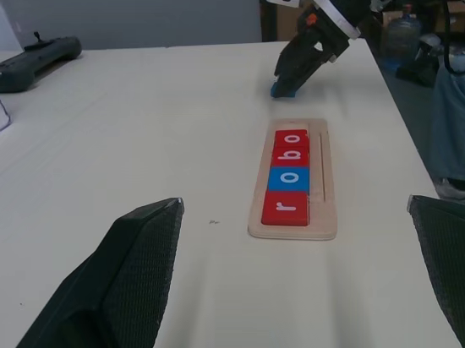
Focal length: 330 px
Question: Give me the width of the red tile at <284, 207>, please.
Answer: 1.3 inches

